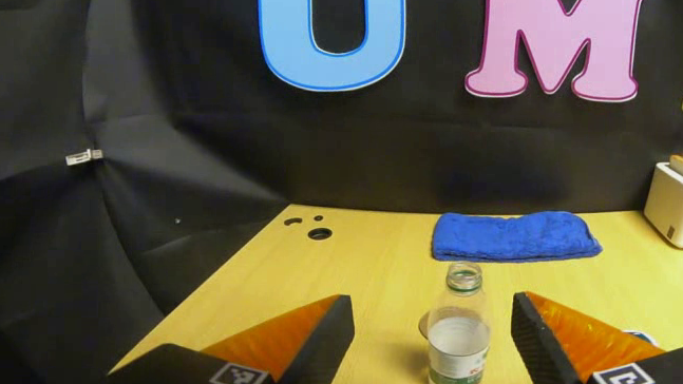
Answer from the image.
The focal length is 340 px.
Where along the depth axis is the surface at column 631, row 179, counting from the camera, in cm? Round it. 58
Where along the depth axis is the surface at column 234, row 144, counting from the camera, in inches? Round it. 31
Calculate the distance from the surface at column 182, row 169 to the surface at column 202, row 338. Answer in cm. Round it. 48
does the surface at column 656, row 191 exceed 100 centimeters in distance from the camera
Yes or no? no
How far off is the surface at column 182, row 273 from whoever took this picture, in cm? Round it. 77
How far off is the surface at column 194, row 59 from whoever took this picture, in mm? 683
